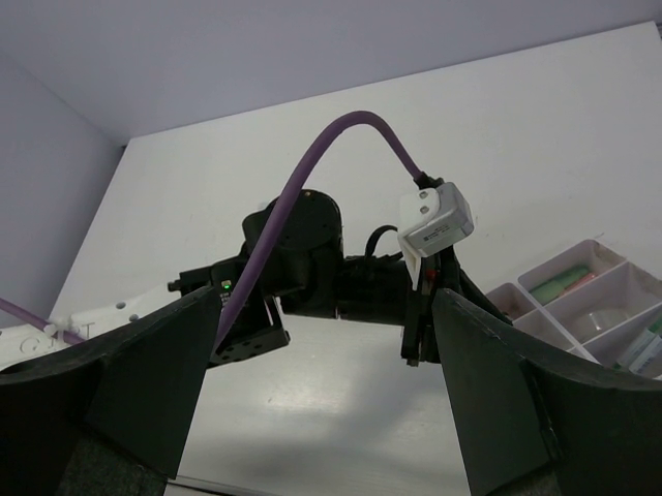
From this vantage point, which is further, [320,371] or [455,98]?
[455,98]

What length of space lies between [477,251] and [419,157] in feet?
0.631

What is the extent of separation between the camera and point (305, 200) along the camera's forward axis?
0.290 metres

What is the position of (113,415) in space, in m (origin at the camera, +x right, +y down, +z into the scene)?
(-0.046, 0.035, 0.082)

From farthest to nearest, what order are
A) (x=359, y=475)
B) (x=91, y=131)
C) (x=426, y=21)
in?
(x=91, y=131)
(x=426, y=21)
(x=359, y=475)

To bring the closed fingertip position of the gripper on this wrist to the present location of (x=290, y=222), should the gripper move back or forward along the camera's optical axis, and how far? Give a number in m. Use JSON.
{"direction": "forward", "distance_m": 0.133}

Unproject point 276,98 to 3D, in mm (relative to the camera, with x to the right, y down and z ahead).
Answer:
(-131, -303, 836)

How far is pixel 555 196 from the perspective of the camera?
53.6 cm

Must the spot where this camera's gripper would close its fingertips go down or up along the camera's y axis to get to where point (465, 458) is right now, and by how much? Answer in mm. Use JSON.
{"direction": "down", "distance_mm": 40}

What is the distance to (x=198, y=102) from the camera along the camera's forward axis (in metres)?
0.877

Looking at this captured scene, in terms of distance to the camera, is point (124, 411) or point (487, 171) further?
point (487, 171)

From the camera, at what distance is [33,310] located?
838 mm

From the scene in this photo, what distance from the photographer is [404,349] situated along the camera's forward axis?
0.332m

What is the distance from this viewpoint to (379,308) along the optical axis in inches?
12.69

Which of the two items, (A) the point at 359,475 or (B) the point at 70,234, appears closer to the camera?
(A) the point at 359,475

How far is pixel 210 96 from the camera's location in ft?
2.811

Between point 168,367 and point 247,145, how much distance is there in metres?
0.769

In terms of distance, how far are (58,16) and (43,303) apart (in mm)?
569

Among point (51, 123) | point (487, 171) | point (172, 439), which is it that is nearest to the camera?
point (172, 439)

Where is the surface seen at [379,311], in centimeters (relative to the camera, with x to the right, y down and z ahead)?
(3.1, 5.3, 32.3)

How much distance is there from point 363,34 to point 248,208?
0.362 metres

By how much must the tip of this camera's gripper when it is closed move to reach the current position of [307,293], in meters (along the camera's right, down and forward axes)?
(-0.019, 0.018, 0.158)

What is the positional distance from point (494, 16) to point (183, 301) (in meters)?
0.695

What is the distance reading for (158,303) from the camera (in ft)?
1.024

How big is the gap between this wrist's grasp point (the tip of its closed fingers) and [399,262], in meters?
0.192

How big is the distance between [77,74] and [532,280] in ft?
3.152

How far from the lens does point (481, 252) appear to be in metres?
0.539
